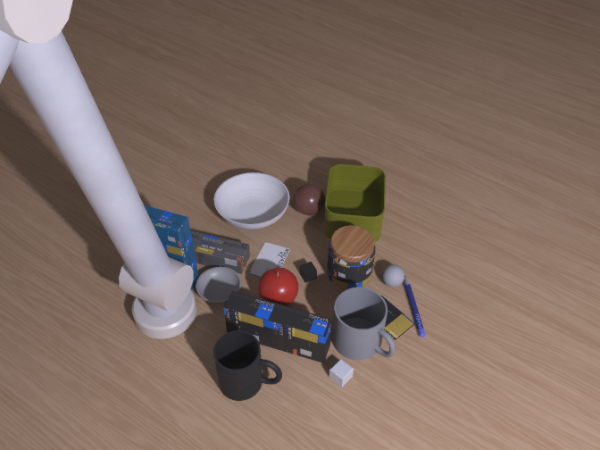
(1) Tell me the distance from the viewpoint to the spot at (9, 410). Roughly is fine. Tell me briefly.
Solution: Looks like 101 cm.
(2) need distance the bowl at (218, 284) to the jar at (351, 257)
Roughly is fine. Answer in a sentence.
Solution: I get 26 cm.
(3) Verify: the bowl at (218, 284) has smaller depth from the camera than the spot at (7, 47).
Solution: no
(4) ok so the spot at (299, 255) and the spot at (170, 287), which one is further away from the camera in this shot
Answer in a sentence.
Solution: The farther one is the spot at (299, 255).
